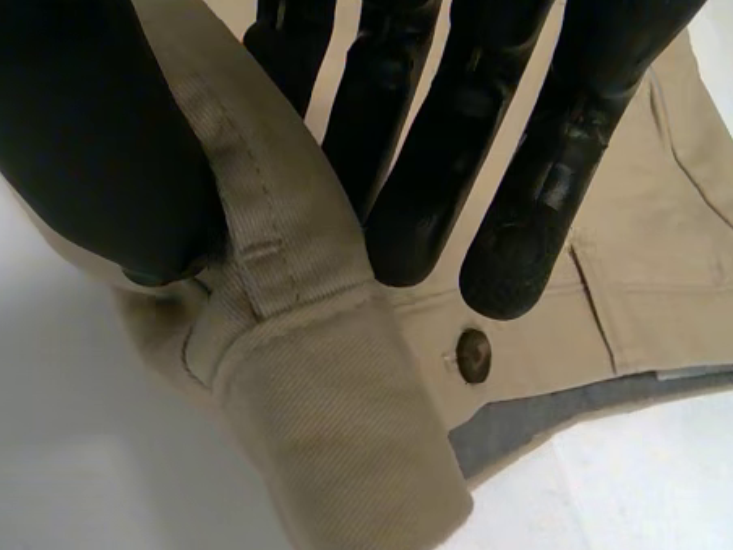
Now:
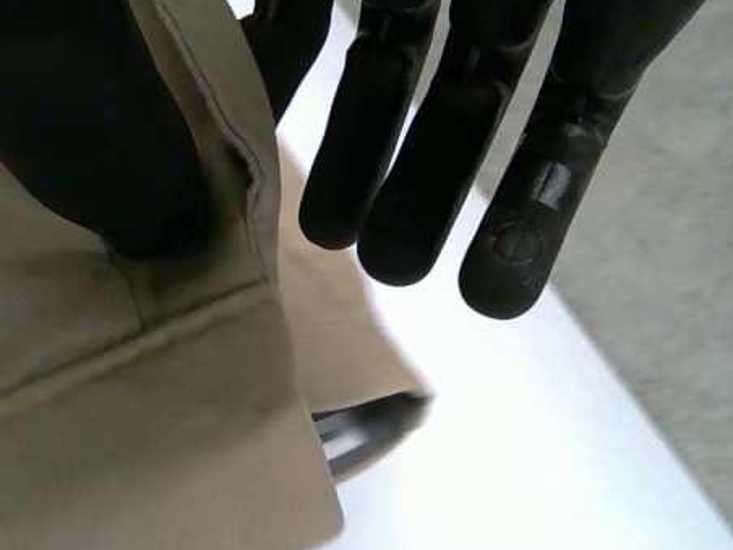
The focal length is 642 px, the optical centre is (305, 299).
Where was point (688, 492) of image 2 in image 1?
out of view
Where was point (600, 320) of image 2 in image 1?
out of view
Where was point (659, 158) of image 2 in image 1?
out of view
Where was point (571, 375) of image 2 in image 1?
out of view
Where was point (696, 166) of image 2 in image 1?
out of view
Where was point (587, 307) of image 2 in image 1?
out of view
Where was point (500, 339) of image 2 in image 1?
out of view
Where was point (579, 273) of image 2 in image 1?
out of view
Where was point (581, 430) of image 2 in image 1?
out of view
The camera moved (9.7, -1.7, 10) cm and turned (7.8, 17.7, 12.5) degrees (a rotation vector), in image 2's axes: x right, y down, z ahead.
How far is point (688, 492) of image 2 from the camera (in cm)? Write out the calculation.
Same point in image 1: out of view, so can't triangulate
Depth ≈ 54.0 cm
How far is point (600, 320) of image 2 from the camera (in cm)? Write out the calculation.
Same point in image 1: out of view, so can't triangulate
Depth ≈ 58.3 cm
